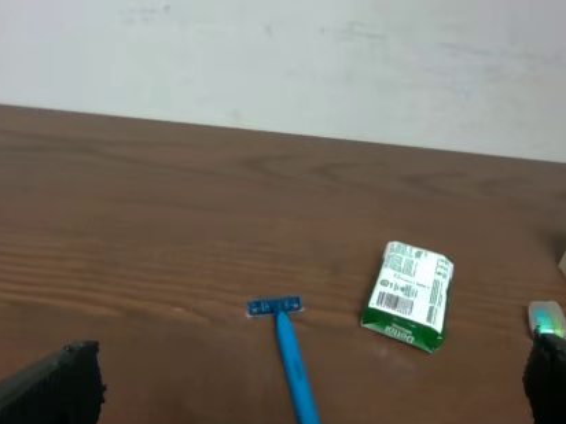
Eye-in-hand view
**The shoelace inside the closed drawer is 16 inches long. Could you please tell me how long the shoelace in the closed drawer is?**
The shoelace is 16 inches long.

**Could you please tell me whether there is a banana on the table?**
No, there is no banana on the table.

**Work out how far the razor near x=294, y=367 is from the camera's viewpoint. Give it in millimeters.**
278

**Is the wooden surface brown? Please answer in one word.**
Yes

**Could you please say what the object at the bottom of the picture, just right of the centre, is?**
A blue razor

